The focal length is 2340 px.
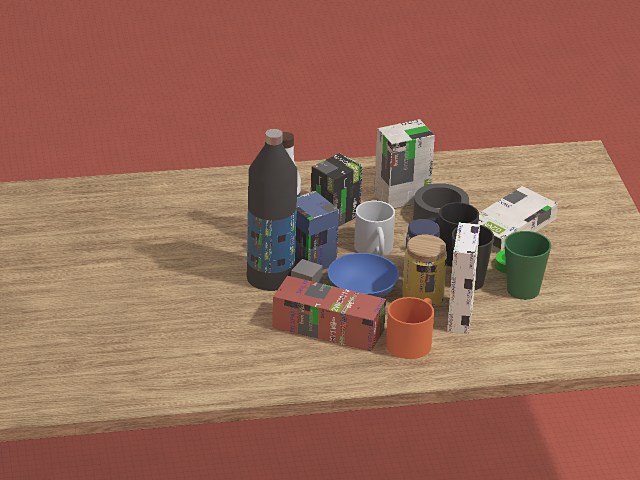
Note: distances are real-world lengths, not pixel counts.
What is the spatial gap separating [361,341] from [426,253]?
7.98 inches

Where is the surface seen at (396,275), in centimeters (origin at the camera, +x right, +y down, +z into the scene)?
(14.0, 6.5, 427.6)

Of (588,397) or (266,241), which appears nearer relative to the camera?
(266,241)

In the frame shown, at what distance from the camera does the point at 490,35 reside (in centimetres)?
644.3

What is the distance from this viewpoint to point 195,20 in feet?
21.195

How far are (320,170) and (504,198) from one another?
1.204 ft

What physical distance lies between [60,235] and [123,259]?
0.144m

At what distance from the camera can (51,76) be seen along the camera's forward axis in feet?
20.284

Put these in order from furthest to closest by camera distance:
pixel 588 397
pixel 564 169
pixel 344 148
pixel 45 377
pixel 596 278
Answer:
pixel 344 148 → pixel 588 397 → pixel 564 169 → pixel 596 278 → pixel 45 377

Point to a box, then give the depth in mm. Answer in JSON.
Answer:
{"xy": [403, 162], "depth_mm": 4465}

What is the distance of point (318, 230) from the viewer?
14.042 ft

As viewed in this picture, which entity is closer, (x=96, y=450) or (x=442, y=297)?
(x=442, y=297)

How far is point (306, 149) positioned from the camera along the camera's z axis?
5.922 metres

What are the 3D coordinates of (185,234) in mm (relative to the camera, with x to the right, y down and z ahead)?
(-254, -10, 4423)

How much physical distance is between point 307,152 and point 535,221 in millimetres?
1537

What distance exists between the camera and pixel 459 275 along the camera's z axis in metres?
4.121

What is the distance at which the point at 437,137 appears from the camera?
19.652ft

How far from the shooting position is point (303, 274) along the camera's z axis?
13.950ft
